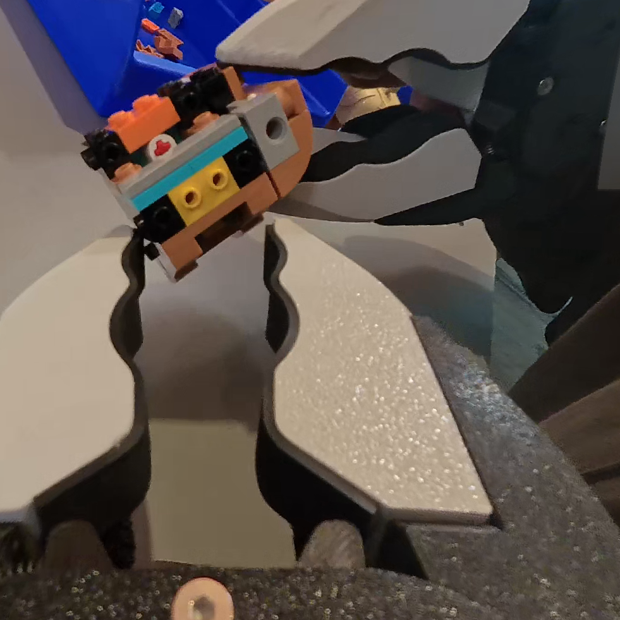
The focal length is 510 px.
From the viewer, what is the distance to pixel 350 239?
411 mm

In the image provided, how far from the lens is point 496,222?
1.128 ft

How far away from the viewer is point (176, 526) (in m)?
0.170

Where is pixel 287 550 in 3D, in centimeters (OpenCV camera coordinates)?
(-1.2, 8.5, 19.4)

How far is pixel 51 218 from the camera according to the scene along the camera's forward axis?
21.8 cm

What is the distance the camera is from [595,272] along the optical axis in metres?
0.345

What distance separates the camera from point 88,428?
0.229 ft

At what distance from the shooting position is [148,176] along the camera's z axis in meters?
0.108

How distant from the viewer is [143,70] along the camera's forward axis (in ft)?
0.890

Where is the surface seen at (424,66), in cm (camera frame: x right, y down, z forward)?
(3.8, -8.8, 18.6)

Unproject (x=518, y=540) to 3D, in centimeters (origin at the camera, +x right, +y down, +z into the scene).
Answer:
(2.2, 2.6, 6.8)

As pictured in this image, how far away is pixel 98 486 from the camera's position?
0.067 meters
